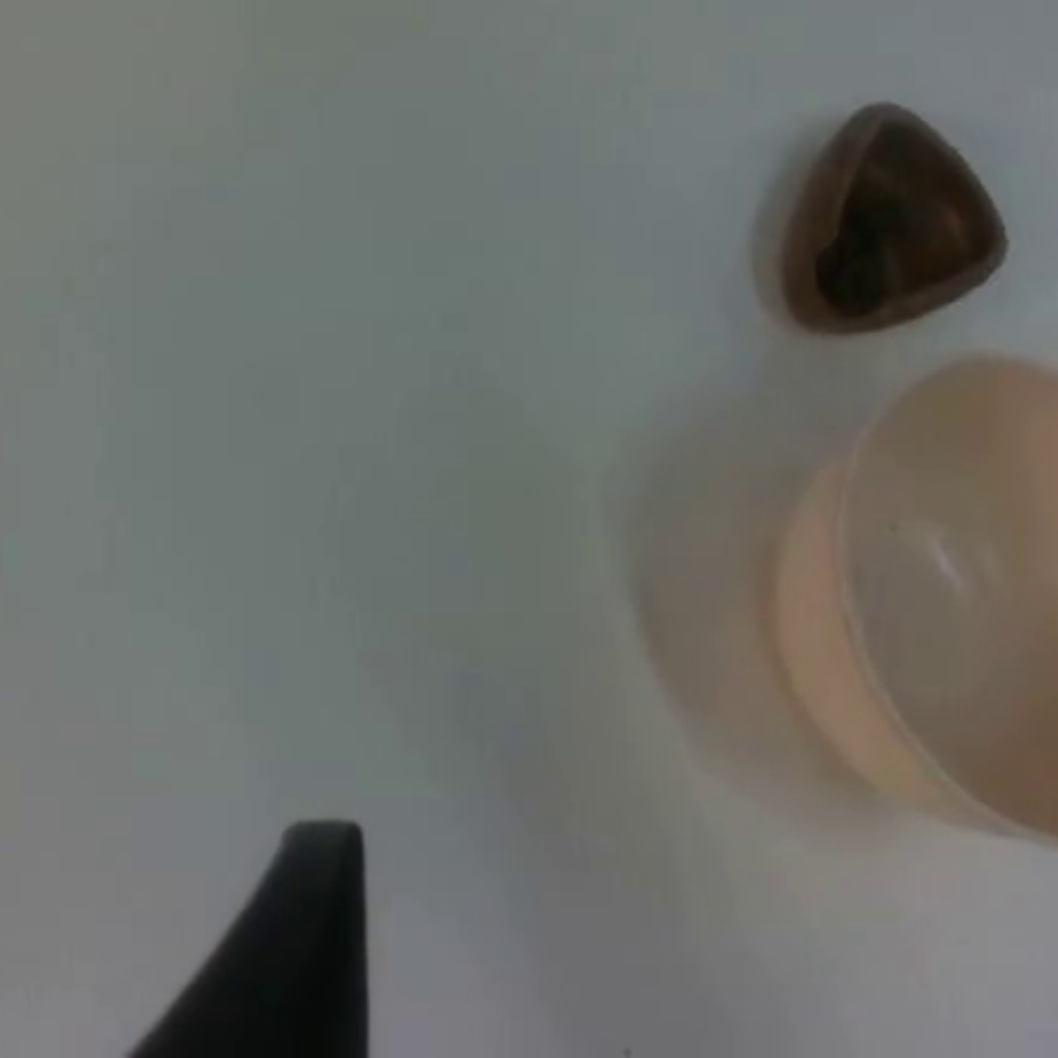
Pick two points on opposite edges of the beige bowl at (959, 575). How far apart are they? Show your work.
Actual span ≈ 13.2 cm
Opposite edges: (955, 363), (955, 821)
Span in pixels = 821 - 363 = 458 px
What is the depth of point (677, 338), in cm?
47.4
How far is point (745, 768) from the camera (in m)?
0.433
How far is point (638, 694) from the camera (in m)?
0.427
